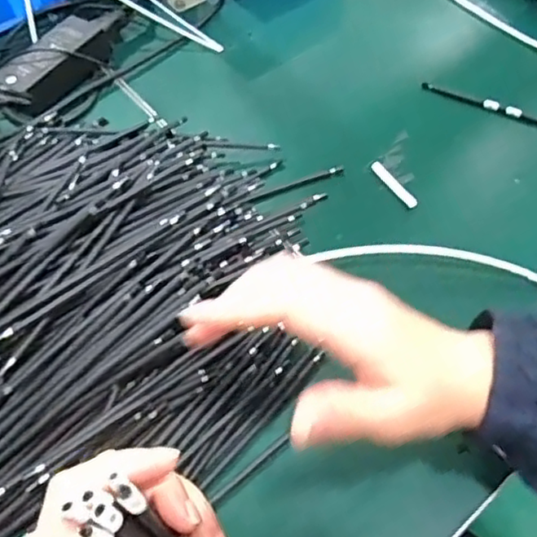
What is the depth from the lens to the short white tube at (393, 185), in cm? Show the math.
Opposite edges: (371, 162), (415, 208)
Actual size across the view ≈ 5.3 cm
Size in the image = √((415 − 371)² + (208 − 162)²) = 64 px
Focal length ≈ 640 px
Depth = focal length × actual size ÷ size in the image = 640 × 5.3 ÷ 64 = 53.0 cm
